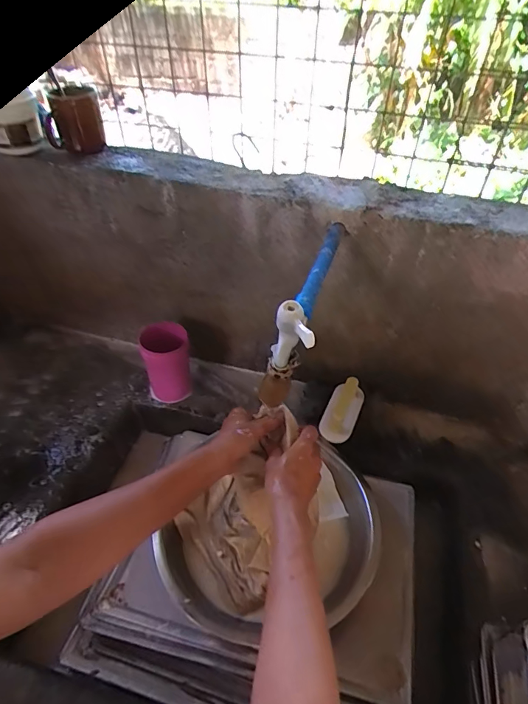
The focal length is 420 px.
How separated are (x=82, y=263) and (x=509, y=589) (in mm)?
891

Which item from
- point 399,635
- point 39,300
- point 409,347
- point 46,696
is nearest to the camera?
point 46,696

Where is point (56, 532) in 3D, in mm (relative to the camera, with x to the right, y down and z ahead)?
(-193, 168, 392)

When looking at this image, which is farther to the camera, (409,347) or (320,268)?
(409,347)

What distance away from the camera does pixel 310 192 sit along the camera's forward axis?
0.612 metres

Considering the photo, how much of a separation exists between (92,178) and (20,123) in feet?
0.400

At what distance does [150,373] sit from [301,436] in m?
0.359

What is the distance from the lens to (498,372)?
2.338ft

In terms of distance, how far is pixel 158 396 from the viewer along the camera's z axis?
811 mm

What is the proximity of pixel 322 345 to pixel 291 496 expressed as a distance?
1.231ft

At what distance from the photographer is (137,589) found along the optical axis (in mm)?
667

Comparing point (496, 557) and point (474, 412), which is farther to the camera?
point (474, 412)

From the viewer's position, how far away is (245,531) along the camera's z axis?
0.656m

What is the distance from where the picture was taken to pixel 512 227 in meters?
0.560

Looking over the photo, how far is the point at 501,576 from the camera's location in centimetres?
62.1

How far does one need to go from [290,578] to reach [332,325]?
17.75 inches

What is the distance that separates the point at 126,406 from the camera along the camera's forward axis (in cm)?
80.7

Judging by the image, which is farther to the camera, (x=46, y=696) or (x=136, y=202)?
(x=136, y=202)

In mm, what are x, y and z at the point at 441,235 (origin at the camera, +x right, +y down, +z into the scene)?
(248, -162, 588)

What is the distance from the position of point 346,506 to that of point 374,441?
147 millimetres

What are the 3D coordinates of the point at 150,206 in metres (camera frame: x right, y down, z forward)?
(-0.180, -0.230, 0.666)

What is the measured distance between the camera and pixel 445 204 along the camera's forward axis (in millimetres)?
608

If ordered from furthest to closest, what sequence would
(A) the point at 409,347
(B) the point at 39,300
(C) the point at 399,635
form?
(B) the point at 39,300 > (A) the point at 409,347 > (C) the point at 399,635
